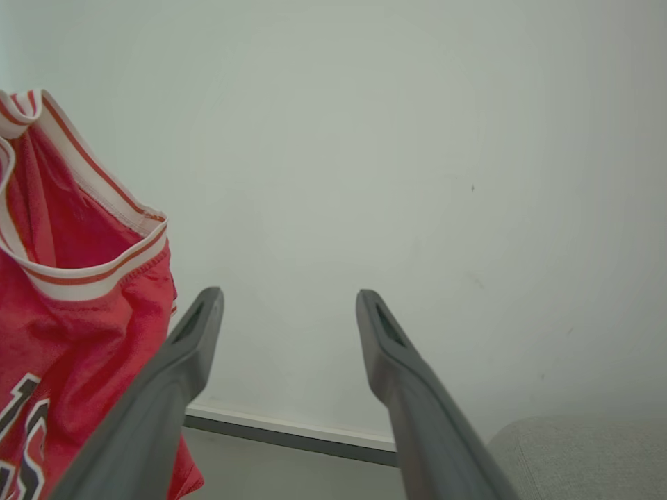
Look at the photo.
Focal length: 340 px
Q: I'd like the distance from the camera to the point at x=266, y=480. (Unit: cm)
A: 67.2 centimetres or so.
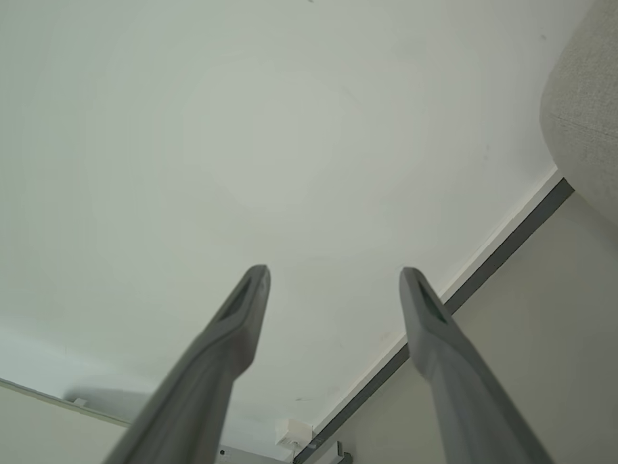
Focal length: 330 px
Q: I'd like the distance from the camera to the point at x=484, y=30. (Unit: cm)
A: 51.0 centimetres or so.
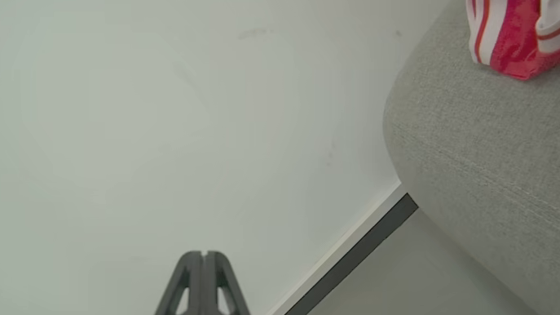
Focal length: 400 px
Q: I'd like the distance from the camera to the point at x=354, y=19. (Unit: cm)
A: 64.8 centimetres or so.
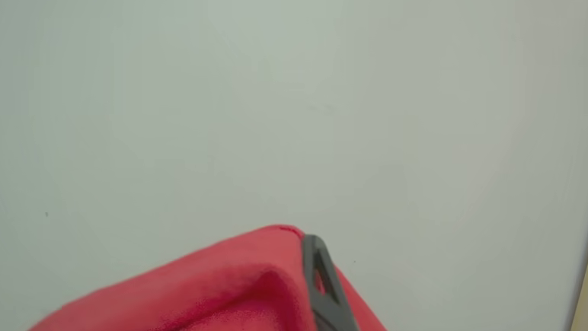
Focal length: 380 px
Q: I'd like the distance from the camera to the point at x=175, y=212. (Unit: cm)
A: 60.6 centimetres or so.
